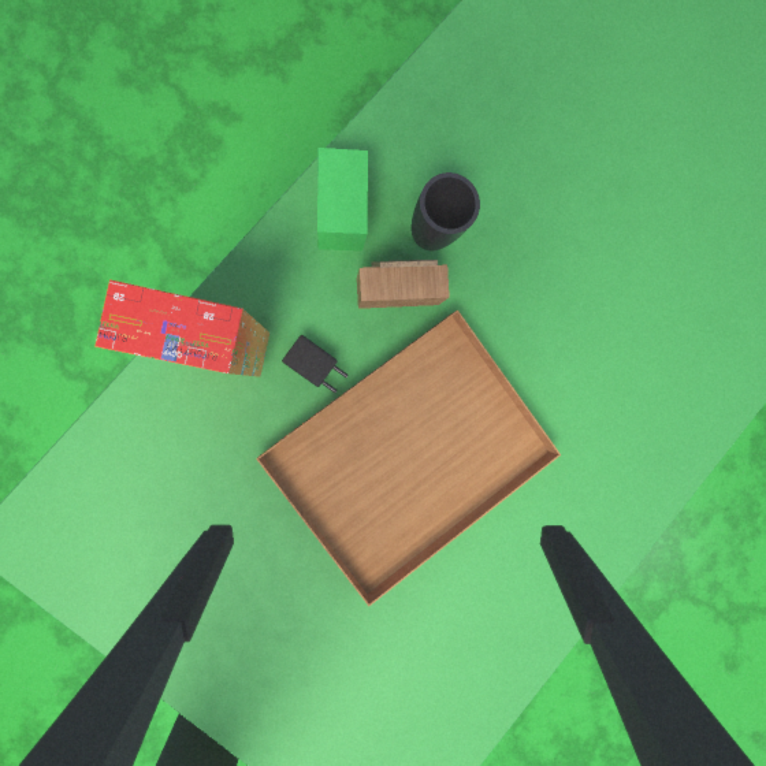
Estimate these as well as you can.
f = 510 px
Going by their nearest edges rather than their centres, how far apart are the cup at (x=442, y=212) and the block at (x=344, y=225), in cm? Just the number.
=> 4.6
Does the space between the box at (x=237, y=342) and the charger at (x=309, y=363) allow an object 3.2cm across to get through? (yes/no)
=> no
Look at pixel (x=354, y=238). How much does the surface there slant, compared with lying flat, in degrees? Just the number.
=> 89
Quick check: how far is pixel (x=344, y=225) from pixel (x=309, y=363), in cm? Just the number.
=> 13.5
